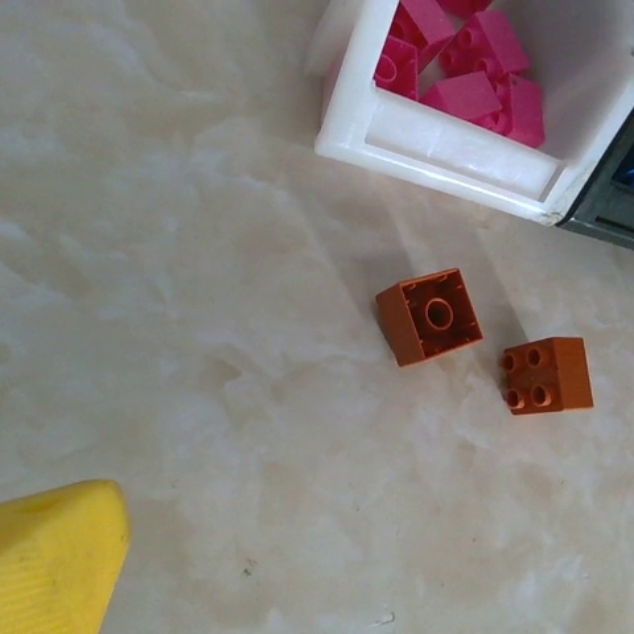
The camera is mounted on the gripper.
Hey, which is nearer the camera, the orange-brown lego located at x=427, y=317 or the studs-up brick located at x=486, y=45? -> That's the orange-brown lego.
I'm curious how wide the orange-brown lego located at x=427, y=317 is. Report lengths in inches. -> It's about 1.5 inches across.
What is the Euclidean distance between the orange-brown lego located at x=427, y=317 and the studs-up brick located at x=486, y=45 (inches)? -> ~5.4 inches
